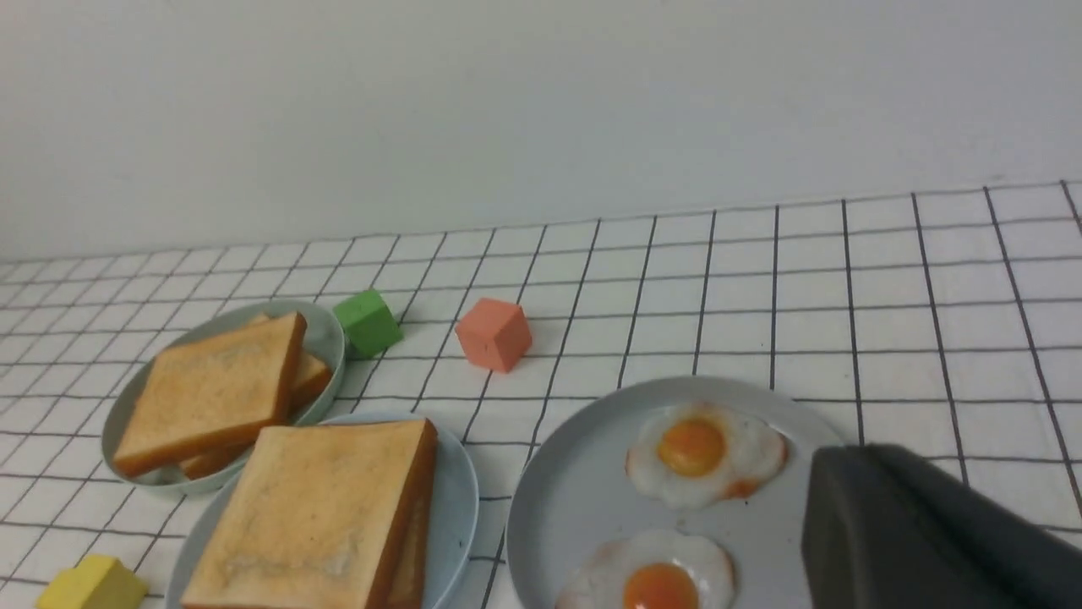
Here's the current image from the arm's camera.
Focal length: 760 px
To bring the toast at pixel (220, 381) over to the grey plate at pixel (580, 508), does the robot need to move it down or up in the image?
down
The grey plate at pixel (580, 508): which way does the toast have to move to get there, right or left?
right
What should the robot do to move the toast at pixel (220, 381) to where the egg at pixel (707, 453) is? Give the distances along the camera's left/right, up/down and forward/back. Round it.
right 33 cm; down 3 cm; back 13 cm
